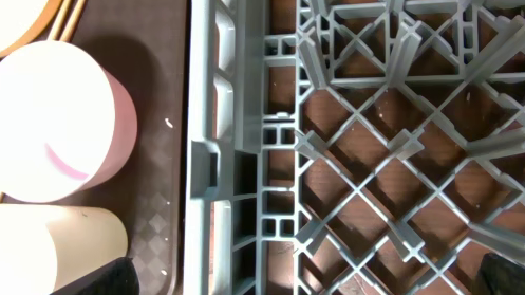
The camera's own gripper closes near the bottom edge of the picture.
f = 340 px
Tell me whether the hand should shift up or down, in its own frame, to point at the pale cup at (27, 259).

Go down.

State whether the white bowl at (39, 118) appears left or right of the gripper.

From what I can see, left.

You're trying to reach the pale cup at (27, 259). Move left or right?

Left, as far as I can tell.

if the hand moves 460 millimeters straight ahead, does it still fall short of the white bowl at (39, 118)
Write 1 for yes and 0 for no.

0

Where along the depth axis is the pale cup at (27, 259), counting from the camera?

Roughly 205 millimeters.

